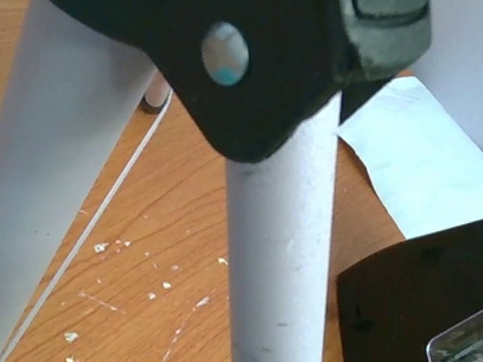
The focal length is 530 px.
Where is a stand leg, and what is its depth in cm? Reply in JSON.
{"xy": [280, 195], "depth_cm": 6.0}
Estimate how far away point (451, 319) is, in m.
0.302
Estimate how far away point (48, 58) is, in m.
0.083
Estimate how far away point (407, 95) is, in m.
0.595
